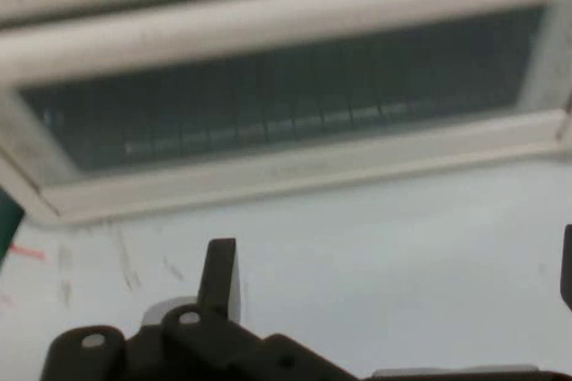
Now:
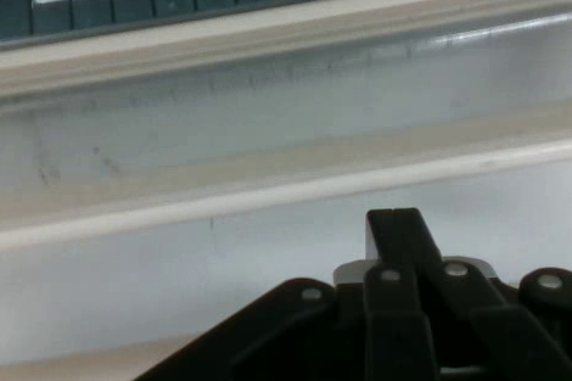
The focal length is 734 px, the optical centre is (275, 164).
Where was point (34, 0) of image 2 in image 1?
[127, 148]
